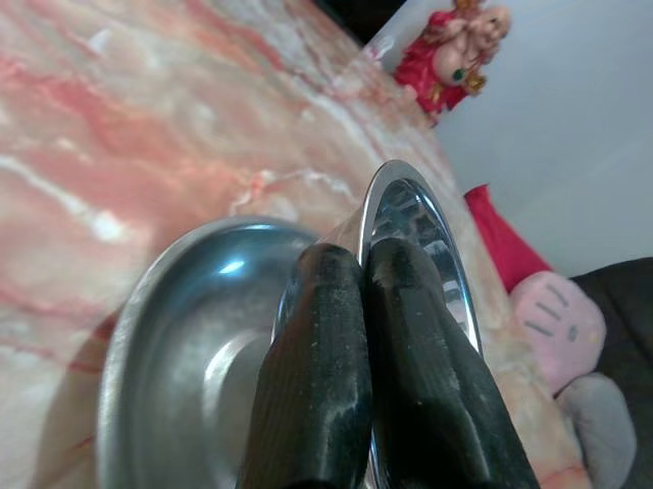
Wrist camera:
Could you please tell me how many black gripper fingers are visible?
Two

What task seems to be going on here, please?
Handling metal bowls

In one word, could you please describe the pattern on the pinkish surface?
Marbled

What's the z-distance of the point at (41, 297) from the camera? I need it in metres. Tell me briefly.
I'd estimate 0.148m.

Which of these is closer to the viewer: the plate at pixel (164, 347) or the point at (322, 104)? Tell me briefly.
Pretty sure it's the plate at pixel (164, 347).

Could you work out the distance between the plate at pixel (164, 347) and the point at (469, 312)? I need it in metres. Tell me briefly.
About 0.142m apart.

